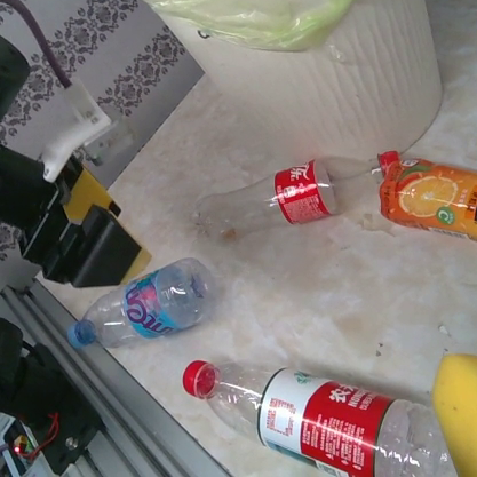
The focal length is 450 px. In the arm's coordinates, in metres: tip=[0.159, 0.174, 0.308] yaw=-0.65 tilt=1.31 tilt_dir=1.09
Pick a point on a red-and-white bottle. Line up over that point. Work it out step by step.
Red-and-white bottle: at (325, 421)
Where the gripper would land: below the picture
Offset right in the picture ~ -0.055 m
Offset up in the picture ~ 0.077 m
Picture right, in the arm's axes = (cos(yaw), sin(yaw)) = (cos(-0.65), sin(-0.65)) = (0.796, -0.605)
Picture up, in the arm's axes = (-sin(yaw), cos(yaw)) = (0.605, 0.796)
Move = offset right * picture right + offset up * picture up = -0.055 * (0.796, -0.605) + 0.077 * (0.605, 0.796) = (0.003, 0.095) m
New position = tip + move = (0.159, 0.174) + (0.003, 0.095) = (0.162, 0.269) m
Length of the move = sqrt(0.003**2 + 0.095**2) = 0.095 m
Lined up before moving (within 0.02 m)? 0.095 >= 0.02, so no
